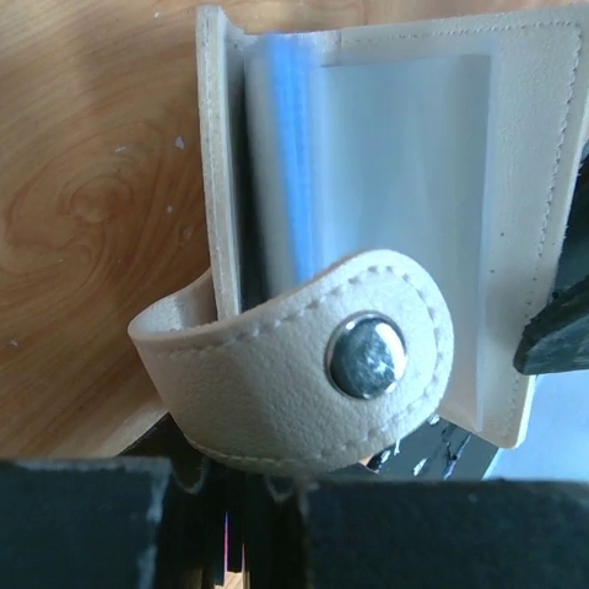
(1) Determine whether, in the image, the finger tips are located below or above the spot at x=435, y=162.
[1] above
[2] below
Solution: 2
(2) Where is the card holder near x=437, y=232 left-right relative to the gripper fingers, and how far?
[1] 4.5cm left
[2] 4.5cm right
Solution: 2
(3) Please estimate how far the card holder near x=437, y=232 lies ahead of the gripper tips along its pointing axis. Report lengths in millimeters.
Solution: 6mm
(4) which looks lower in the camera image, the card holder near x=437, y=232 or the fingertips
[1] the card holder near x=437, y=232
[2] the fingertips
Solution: 2
